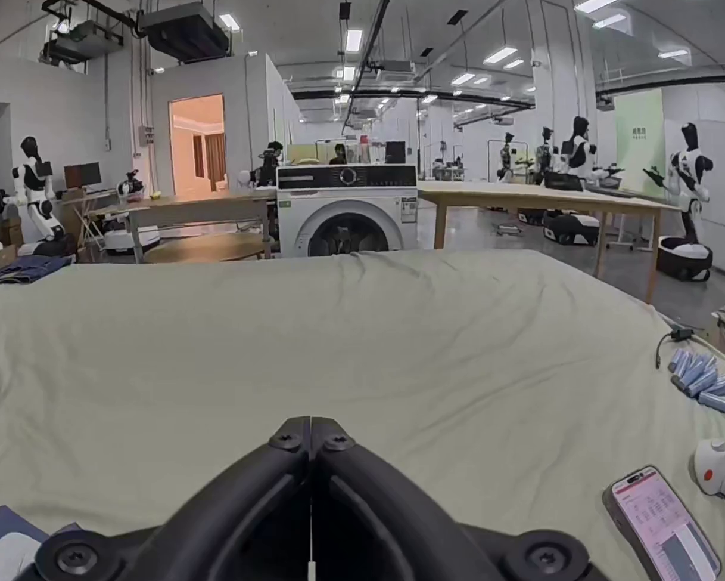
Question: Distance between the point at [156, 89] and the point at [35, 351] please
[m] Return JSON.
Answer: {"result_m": 6.890}

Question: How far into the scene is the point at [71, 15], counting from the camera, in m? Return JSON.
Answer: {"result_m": 2.594}

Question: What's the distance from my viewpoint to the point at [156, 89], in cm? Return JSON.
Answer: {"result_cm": 492.3}

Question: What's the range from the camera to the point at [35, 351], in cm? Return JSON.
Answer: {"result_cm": 40.0}

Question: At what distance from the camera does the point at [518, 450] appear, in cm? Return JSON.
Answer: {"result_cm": 31.0}

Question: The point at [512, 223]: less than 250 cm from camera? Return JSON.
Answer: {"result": false}

